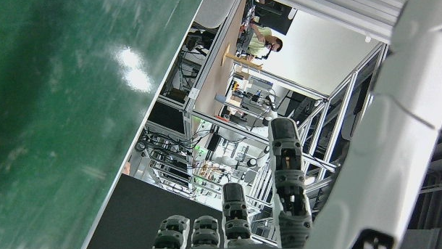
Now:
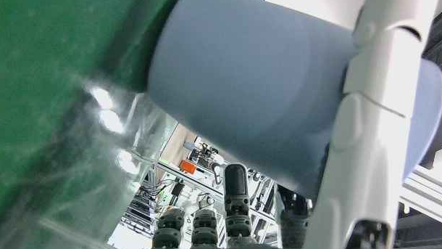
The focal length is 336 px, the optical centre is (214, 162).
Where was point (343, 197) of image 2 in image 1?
moved
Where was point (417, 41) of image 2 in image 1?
out of view
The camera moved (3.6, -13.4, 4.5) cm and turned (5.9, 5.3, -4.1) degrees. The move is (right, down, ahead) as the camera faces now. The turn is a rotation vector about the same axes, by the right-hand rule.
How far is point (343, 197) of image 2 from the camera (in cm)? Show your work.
Same point in image 1: it moved, so can't triangulate
Estimated depth ≈ 7.3 cm
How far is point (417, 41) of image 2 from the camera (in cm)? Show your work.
Same point in image 1: out of view, so can't triangulate
Estimated depth ≈ 7.8 cm
